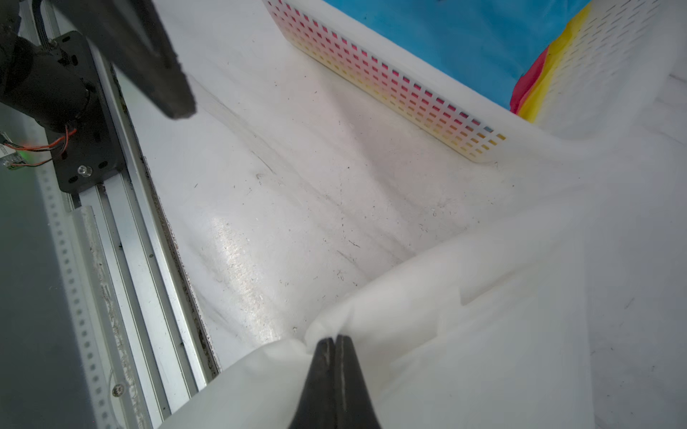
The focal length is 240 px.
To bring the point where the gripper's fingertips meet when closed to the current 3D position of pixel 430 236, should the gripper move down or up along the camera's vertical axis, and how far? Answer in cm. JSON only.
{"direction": "up", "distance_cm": 3.0}

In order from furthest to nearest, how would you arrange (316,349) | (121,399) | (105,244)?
(105,244)
(121,399)
(316,349)

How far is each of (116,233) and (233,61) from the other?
0.230 metres

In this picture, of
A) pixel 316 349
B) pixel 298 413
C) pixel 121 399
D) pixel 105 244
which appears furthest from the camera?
pixel 105 244

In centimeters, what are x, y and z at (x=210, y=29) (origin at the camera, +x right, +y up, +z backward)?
(-16.2, 22.3, -31.0)

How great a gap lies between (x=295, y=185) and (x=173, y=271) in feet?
0.492

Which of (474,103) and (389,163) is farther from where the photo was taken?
(389,163)

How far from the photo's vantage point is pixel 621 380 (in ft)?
0.705

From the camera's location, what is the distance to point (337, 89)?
285 millimetres

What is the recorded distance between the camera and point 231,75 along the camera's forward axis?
0.964ft

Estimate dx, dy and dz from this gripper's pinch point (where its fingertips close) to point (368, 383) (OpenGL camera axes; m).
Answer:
(0.025, -0.073, -0.095)

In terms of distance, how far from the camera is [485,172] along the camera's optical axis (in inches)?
10.16

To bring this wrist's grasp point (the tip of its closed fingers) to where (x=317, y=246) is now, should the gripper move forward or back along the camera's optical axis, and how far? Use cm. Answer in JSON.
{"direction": "forward", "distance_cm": 15.2}

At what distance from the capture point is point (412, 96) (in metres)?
0.216

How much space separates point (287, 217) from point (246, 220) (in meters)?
0.043

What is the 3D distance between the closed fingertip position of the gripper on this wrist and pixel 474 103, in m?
0.170

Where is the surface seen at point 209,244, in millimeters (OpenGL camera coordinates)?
(-132, -29, -252)

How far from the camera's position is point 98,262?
0.251m

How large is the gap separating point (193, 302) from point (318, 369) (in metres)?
0.218

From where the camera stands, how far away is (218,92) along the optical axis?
0.290 metres

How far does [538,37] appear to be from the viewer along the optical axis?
22.3 centimetres

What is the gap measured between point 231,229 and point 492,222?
0.271m

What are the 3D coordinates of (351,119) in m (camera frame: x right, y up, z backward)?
(0.017, 0.102, -0.276)

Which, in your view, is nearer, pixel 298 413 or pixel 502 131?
pixel 298 413

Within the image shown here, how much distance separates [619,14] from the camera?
0.203 meters

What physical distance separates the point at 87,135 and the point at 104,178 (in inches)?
2.05

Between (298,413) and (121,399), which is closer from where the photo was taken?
(298,413)
